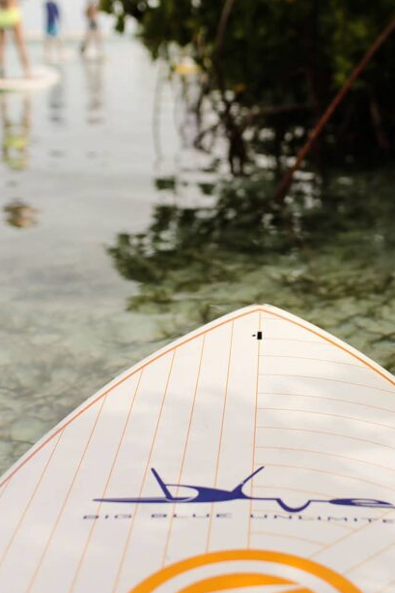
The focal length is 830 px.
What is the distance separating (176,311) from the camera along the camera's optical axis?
3.23 m

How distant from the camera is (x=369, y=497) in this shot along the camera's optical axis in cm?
158

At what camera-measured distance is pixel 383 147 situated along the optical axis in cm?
552

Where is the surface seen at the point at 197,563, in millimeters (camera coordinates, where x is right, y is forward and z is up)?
(1, 1444, -452)

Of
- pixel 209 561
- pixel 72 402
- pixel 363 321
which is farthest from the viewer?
pixel 363 321

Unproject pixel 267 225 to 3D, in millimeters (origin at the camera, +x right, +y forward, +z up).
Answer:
(378, 4461, 384)

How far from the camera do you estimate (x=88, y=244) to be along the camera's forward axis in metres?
4.26

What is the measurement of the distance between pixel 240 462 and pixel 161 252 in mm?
2457

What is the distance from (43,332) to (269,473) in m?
1.56

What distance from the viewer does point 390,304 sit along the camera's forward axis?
3202mm

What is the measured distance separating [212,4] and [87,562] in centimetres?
494

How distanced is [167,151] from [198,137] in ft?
1.68

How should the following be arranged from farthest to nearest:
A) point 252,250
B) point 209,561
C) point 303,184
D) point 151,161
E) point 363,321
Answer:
1. point 151,161
2. point 303,184
3. point 252,250
4. point 363,321
5. point 209,561

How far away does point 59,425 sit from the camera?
1.91 metres

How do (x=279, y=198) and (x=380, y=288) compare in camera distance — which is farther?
(x=279, y=198)

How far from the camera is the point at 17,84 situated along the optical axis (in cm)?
1279

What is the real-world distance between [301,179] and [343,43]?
3.27 feet

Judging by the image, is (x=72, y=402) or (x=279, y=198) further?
(x=279, y=198)

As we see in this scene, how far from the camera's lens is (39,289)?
3.53m

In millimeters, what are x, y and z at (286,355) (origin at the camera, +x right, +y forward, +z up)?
(221, 2056, -145)

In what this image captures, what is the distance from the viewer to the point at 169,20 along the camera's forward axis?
5.73 metres

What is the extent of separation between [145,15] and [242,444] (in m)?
4.61
